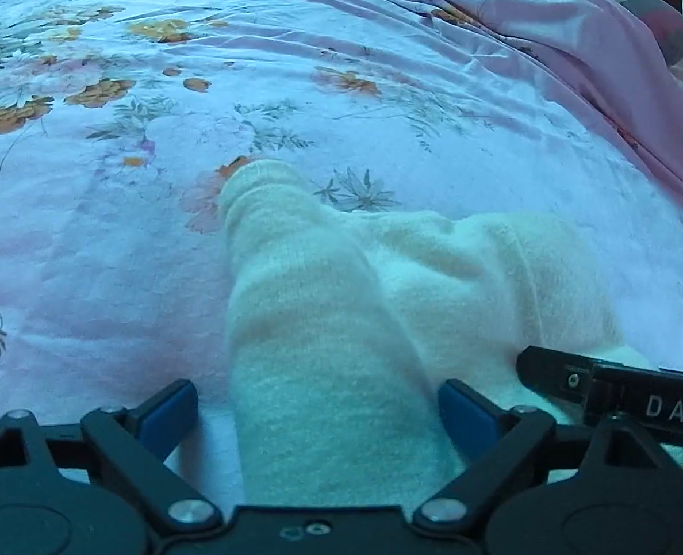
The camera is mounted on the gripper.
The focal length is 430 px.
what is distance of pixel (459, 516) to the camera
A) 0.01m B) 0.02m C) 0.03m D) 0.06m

D

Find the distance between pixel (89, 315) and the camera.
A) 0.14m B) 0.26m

A

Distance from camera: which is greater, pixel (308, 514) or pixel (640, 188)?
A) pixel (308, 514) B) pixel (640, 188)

B

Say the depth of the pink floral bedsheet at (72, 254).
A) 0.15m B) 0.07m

A

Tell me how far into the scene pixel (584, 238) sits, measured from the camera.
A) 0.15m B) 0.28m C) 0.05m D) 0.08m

B

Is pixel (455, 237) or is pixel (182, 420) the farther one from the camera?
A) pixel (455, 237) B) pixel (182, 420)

A

